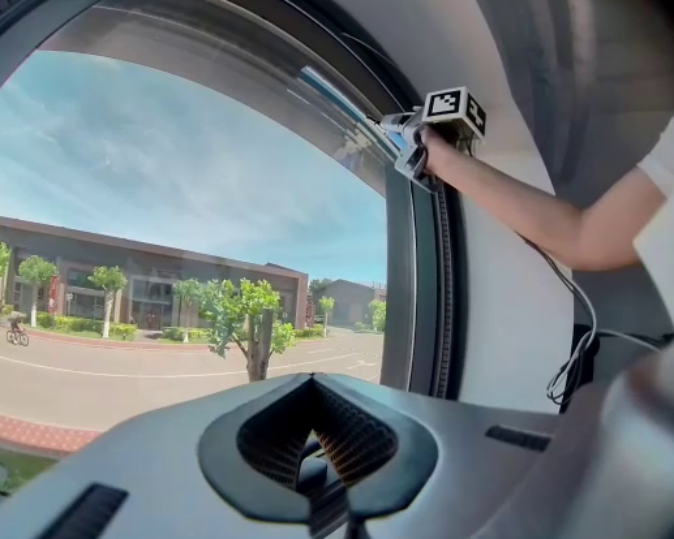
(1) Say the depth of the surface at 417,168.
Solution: Somewhere near 301 millimeters.
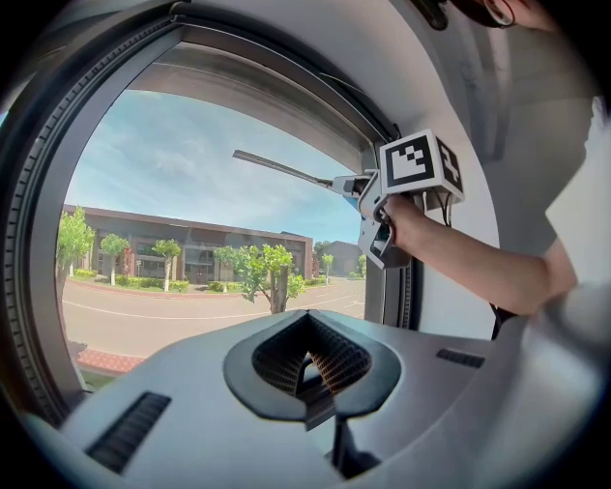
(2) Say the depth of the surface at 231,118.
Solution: Somewhere near 311 millimeters.
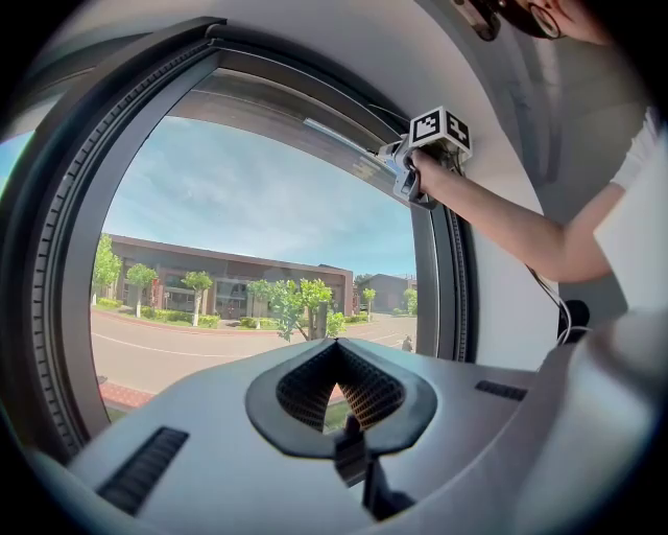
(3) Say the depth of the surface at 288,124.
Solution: Somewhere near 353 millimeters.
